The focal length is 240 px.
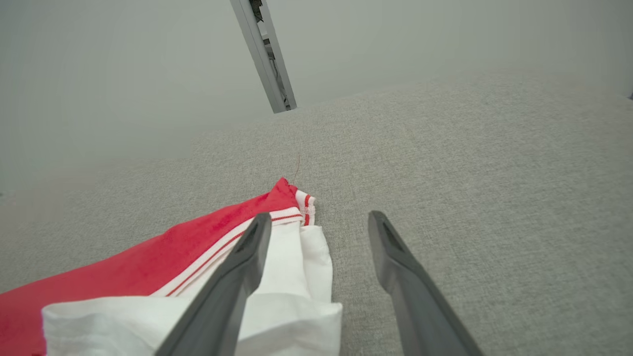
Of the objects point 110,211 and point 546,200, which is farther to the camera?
point 110,211

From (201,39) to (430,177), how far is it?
0.58 meters

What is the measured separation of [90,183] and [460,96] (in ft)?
1.59

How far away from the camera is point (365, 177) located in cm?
20.4

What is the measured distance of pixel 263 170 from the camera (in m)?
0.24

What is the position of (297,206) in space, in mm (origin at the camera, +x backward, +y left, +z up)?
(-186, 15, -8)

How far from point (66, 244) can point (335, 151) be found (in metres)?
0.28

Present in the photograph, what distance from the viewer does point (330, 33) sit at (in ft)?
1.77

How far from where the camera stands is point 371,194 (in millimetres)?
190

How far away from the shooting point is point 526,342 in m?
0.11

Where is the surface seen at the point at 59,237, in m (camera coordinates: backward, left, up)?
(-0.239, 0.265, -0.043)

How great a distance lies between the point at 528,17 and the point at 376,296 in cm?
74.1

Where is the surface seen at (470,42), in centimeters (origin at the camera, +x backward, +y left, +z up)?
(-55.5, -35.5, 35.6)

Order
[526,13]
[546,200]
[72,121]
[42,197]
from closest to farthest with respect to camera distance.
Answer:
[546,200]
[42,197]
[526,13]
[72,121]

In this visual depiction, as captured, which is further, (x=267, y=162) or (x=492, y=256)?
(x=267, y=162)

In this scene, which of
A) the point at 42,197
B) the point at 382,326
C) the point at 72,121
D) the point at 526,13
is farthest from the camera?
the point at 72,121

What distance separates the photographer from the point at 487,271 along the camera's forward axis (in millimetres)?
134

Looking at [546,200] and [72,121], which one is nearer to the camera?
[546,200]

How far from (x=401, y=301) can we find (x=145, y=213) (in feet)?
0.82

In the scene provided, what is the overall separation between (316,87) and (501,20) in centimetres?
43.9

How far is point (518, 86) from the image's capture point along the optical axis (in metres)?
0.27

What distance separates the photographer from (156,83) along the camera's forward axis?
57.7 cm

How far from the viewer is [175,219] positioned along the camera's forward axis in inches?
8.51
